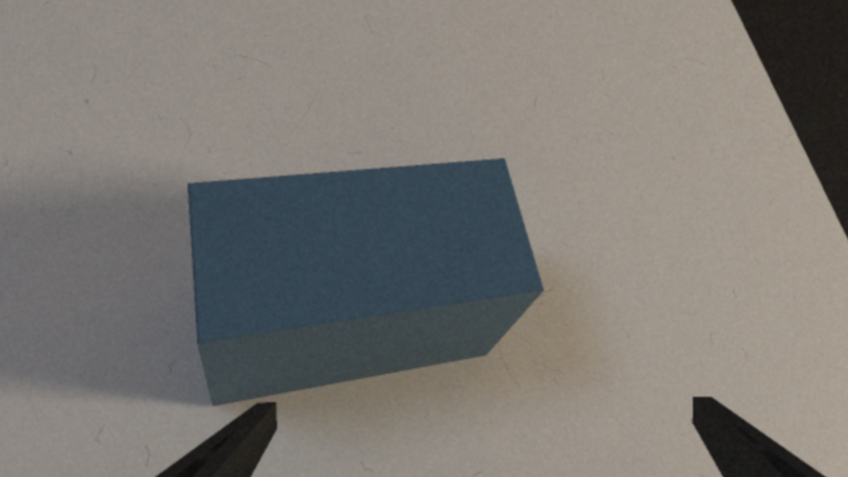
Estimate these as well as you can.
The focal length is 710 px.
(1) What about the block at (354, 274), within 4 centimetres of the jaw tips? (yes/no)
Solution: no
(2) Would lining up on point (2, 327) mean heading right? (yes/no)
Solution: no
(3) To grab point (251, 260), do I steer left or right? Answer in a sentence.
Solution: The side of the gripper that point (251, 260) is on is the left.
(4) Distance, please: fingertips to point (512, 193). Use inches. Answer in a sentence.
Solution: The Euclidean distance from the gripper fingertips to point (512, 193) is 3.2 inches.
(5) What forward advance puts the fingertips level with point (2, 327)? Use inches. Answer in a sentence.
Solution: Along the gripper's pointing direction, point (2, 327) lies ahead of the fingertips by 2.8 inches.
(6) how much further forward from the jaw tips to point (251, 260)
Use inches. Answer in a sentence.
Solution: The remaining forward travel before the fingers are even with point (251, 260) is 1.5 inches.
